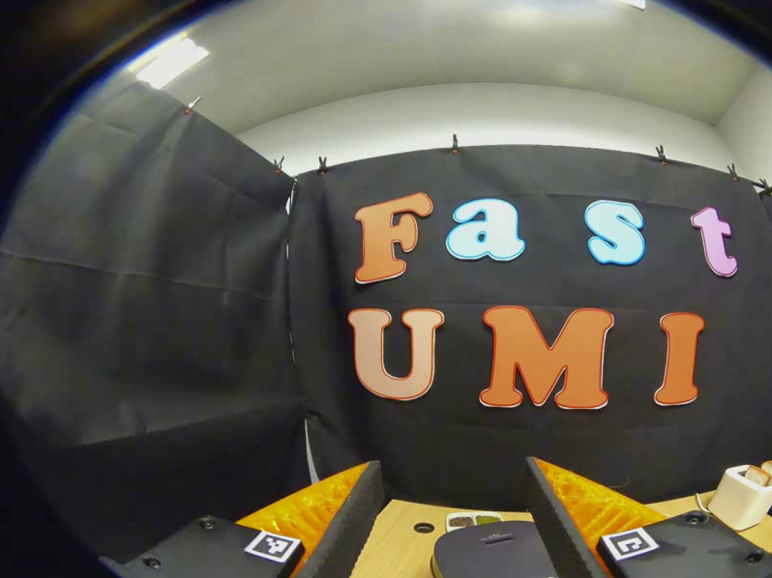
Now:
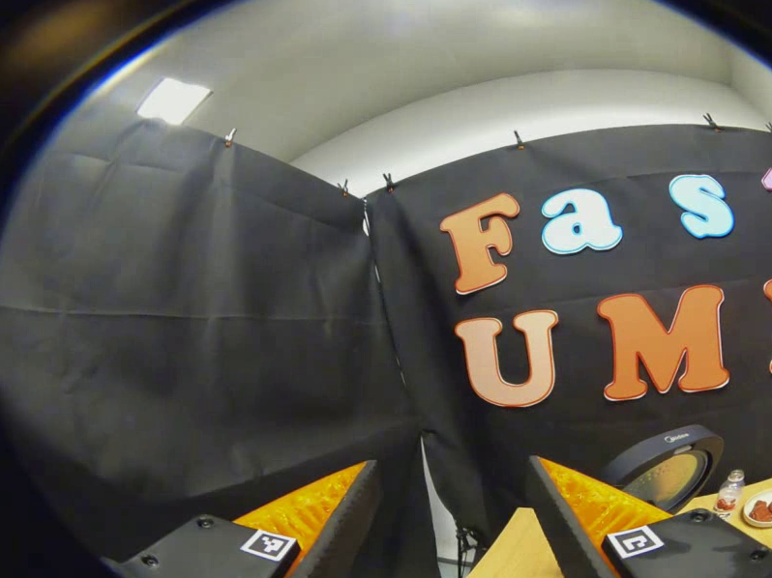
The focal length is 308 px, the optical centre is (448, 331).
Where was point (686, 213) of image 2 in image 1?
[595, 237]
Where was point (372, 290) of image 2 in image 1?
[279, 267]
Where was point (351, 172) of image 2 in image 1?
[290, 151]
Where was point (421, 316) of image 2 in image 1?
[321, 299]
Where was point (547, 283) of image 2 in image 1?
[441, 284]
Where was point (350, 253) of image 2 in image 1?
[265, 229]
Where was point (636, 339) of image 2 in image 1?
[516, 350]
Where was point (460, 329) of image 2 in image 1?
[352, 316]
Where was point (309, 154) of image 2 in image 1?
[256, 128]
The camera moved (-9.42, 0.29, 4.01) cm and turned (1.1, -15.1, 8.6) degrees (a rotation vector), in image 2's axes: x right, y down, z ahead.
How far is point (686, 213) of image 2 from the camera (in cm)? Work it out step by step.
Match in image 1: (595, 237)
Lens distortion: too large to triangulate
Depth by eye ≈ 63.7 cm
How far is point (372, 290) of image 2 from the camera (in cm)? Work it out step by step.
Match in image 1: (279, 267)
Lens distortion: too large to triangulate
Depth by eye ≈ 105.8 cm
